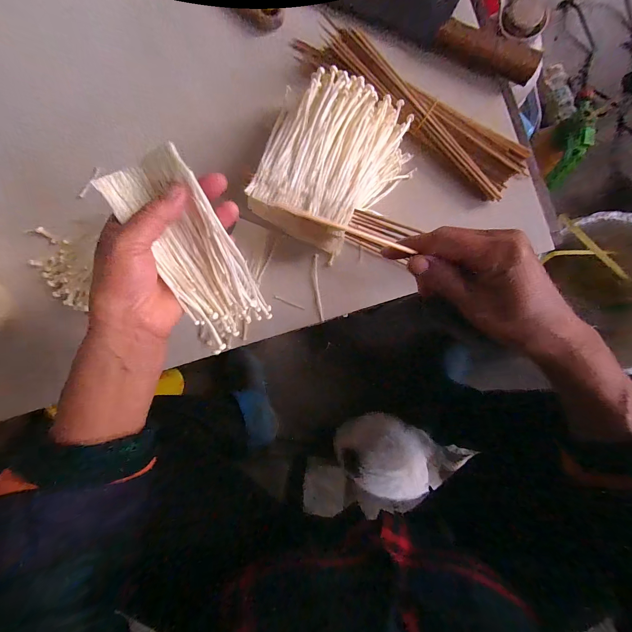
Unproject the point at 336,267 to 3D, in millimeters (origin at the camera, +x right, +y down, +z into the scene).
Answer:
(24, -56, 346)

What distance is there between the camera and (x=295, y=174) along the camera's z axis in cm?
28.2

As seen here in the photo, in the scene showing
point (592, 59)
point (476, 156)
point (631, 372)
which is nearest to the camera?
point (476, 156)

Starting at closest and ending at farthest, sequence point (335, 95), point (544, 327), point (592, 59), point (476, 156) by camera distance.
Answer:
point (544, 327) → point (335, 95) → point (476, 156) → point (592, 59)

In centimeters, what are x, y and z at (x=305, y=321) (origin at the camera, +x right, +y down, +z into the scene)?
(-1.2, 0.6, 35.7)

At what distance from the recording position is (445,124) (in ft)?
1.065

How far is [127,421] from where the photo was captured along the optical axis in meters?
0.231

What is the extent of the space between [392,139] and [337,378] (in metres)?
0.580

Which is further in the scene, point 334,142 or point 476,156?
point 476,156

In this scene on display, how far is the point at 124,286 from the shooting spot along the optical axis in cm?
20.3

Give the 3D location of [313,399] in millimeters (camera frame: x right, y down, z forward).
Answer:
(-8, 217, 782)

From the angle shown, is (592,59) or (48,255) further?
(592,59)

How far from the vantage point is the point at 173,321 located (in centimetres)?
24.0

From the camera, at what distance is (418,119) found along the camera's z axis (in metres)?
0.324

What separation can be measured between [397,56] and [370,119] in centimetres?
11.5

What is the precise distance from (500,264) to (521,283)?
0.018 meters

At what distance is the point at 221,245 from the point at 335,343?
1.915 ft

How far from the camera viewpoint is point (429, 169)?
344mm

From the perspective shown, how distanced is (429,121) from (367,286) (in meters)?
0.187

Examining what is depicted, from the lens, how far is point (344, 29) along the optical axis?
32.0cm

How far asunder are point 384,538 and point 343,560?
40 millimetres

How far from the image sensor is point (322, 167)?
284 millimetres

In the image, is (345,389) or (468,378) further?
(345,389)
